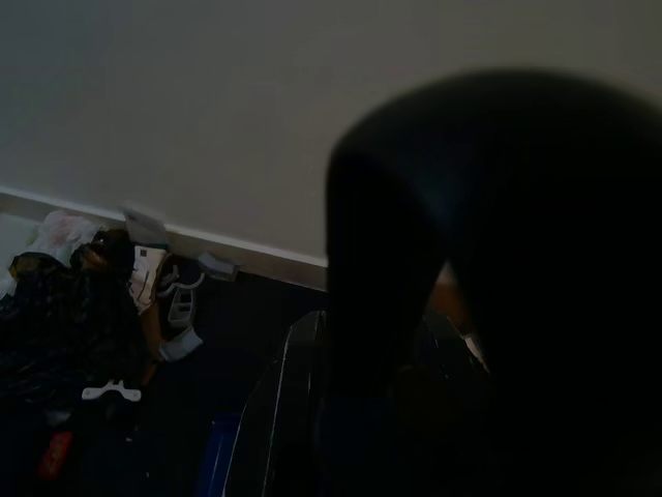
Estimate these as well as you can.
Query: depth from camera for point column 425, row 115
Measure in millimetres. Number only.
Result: 103
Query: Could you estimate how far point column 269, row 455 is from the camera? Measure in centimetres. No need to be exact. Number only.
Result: 6
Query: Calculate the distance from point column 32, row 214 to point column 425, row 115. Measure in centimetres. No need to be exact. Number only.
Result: 104
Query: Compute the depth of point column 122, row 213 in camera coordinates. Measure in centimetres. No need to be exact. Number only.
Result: 82
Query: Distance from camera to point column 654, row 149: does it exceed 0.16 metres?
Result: No.
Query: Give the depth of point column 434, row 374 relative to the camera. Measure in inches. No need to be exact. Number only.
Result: 3
